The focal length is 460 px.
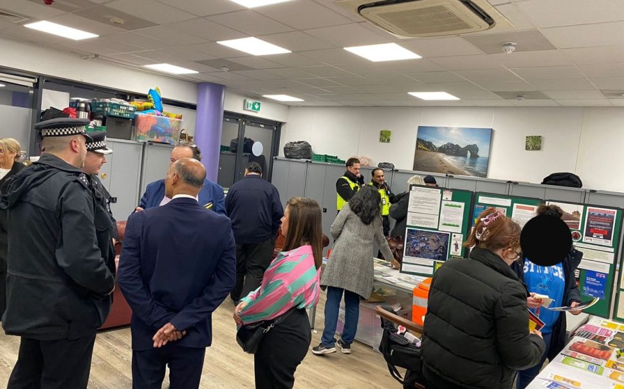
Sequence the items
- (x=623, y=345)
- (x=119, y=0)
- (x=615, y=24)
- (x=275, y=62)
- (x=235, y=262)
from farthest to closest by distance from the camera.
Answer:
(x=275, y=62), (x=119, y=0), (x=615, y=24), (x=623, y=345), (x=235, y=262)

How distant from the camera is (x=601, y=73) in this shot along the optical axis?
4770 millimetres

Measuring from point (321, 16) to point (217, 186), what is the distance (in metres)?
1.65

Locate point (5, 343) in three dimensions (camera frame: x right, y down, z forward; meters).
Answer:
(-2.30, 1.11, 3.47)

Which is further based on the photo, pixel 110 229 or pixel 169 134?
pixel 169 134

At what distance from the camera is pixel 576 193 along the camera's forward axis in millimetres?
6125

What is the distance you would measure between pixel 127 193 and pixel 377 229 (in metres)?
4.19

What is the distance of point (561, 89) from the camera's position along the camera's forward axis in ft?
18.8

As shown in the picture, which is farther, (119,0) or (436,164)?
(436,164)

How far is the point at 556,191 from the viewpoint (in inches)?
248

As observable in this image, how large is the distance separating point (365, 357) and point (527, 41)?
9.96ft

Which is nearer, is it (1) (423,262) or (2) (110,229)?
(2) (110,229)

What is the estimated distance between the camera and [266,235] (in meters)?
4.72

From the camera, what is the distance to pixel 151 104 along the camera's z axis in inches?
282

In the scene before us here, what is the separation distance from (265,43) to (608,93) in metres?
4.21

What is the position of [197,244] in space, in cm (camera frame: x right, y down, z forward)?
(-50, 21, 201)

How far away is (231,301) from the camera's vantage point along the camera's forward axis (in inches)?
204

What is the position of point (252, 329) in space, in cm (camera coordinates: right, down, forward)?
(-28, 65, 221)

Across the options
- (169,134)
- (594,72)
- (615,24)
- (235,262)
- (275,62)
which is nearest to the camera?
(235,262)

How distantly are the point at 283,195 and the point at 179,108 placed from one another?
257 cm

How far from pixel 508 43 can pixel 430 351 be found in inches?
119

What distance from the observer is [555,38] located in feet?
12.4

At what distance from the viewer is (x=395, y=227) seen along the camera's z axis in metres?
5.94
